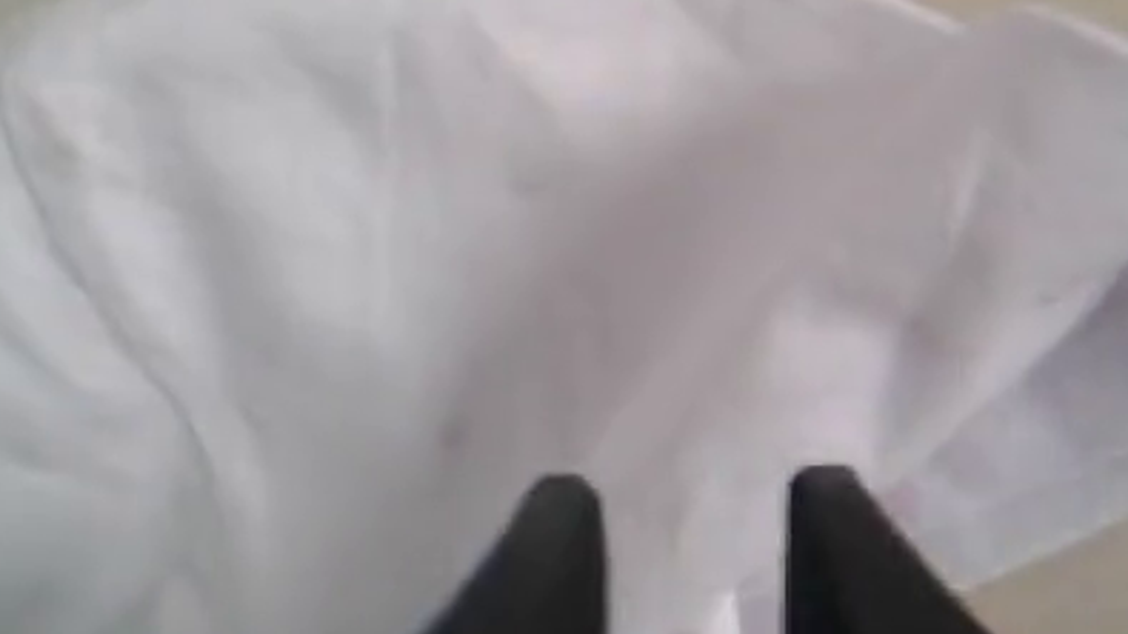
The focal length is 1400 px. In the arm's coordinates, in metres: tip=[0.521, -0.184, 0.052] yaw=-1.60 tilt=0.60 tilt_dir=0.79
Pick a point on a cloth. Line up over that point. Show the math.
Cloth: at (201, 301)
Spot straight below the gripper: (881, 499)
Error right in the image ≈ -0.093 m
Error up in the image ≈ 0.020 m
Image right, in the arm's axes = (cos(yaw), sin(yaw)) = (cos(-1.60), sin(-1.60)) = (-0.029, -1.000)
Image up, in the arm's axes = (-sin(yaw), cos(yaw)) = (1.000, -0.029)
Move = error right * image right + error up * image up = -0.093 * (-0.029, -1.000) + 0.020 * (1.000, -0.029) = (0.023, 0.092) m
Goal = tip + move = (0.521, -0.184) + (0.023, 0.092) = (0.544, -0.092) m
Length of the move = sqrt(0.023^2 + 0.092^2) = 0.095 m
Lined up before the move (within 0.02 m)? 0.095 >= 0.02, so no
